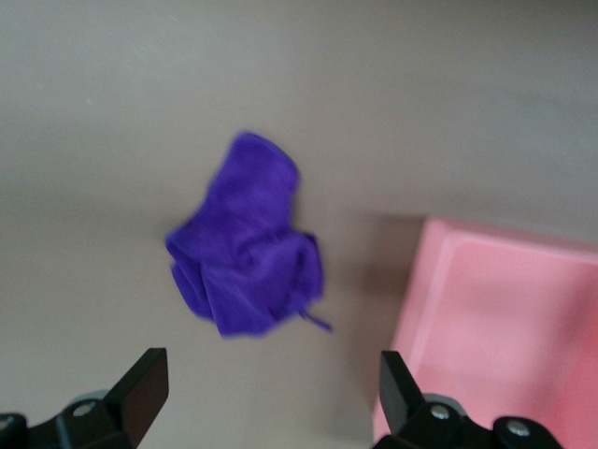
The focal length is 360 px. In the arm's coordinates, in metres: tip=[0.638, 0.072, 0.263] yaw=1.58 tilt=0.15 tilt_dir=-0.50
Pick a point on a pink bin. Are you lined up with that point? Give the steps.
Pink bin: pixel (505, 327)
Where the gripper would land: (306, 219)
Gap right in the image ≈ 0.246 m
Gap up in the image ≈ -0.136 m
Image right, in the arm's axes = (cos(yaw), sin(yaw)) = (cos(1.58), sin(1.58)) = (-0.009, 1.000)
Image up, in the arm's axes = (-sin(yaw), cos(yaw)) = (-1.000, -0.009)
Move = gap right × image right + gap up × image up = 0.246 × (-0.009, 1.000) + (-0.136) × (-1.000, -0.009) = (0.134, 0.247) m
New position = tip + move = (0.638, 0.072) + (0.134, 0.247) = (0.772, 0.319) m
Distance to move = √(0.134² + 0.247²) = 0.281 m
Lined up (within 0.02 m)? 0.281 ≥ 0.02, so no
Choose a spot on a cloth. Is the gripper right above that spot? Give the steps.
Cloth: pixel (248, 277)
Where the gripper would land: (306, 219)
Gap right in the image ≈ -0.064 m
Gap up in the image ≈ -0.056 m
Image right, in the arm's axes = (cos(yaw), sin(yaw)) = (cos(1.58), sin(1.58)) = (-0.009, 1.000)
Image up, in the arm's axes = (-sin(yaw), cos(yaw)) = (-1.000, -0.009)
Move = gap right × image right + gap up × image up = -0.064 × (-0.009, 1.000) + (-0.056) × (-1.000, -0.009) = (0.057, -0.063) m
New position = tip + move = (0.638, 0.072) + (0.057, -0.063) = (0.695, 0.009) m
Distance to move = √(0.057² + (-0.063)²) = 0.085 m
Lined up (within 0.02 m)? 0.085 ≥ 0.02, so no
